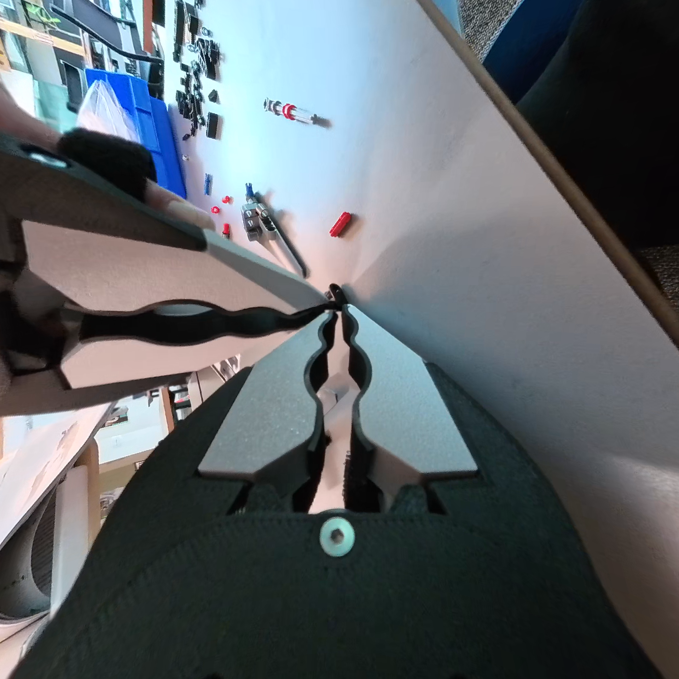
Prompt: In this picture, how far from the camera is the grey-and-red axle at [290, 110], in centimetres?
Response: 16.4

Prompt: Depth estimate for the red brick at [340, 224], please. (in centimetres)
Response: 14.4

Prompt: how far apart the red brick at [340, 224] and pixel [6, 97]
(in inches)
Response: 4.5

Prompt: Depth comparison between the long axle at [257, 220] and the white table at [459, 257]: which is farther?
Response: long axle

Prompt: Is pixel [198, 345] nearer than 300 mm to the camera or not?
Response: Yes

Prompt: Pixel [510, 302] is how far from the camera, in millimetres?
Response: 88

